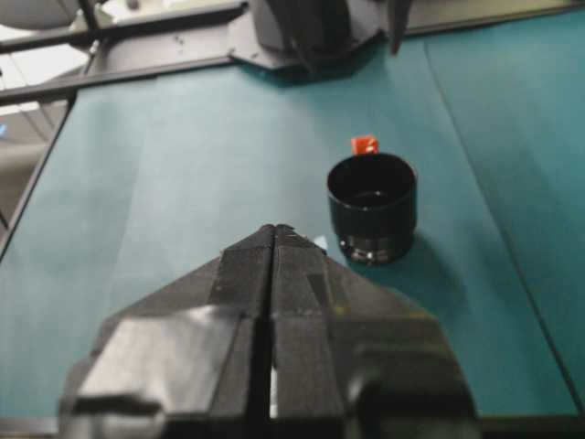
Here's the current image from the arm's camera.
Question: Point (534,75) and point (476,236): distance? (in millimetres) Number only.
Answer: 288

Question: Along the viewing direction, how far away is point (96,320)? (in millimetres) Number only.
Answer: 476

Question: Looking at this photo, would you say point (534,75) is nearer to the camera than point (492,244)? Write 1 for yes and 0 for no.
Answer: 0

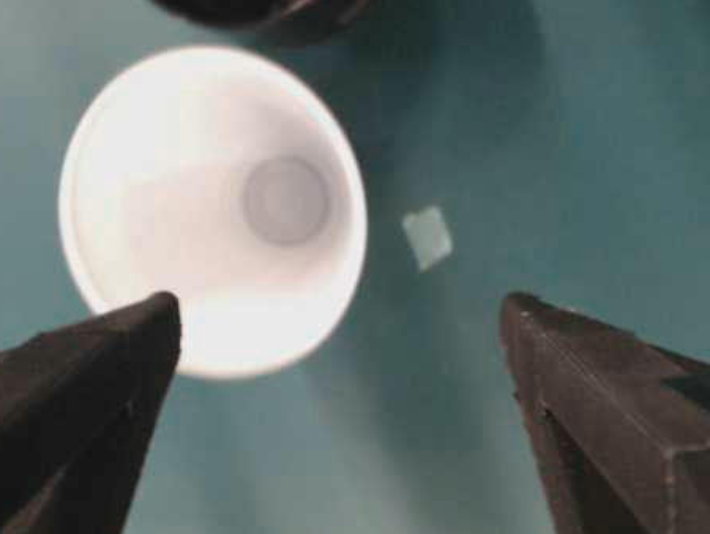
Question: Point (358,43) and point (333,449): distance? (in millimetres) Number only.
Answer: 130

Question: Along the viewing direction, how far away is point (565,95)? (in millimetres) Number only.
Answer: 300

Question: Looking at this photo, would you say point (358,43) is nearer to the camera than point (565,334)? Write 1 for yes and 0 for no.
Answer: 0

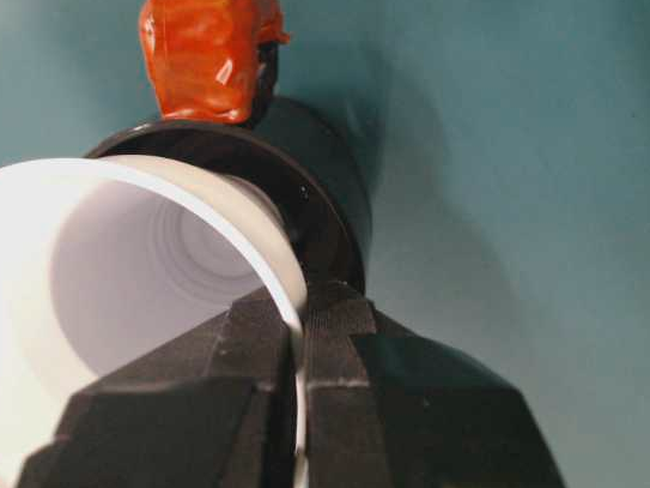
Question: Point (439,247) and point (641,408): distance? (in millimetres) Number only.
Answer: 85

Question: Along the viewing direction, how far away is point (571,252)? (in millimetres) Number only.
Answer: 219

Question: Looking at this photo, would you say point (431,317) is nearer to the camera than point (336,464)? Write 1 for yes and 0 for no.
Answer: 0

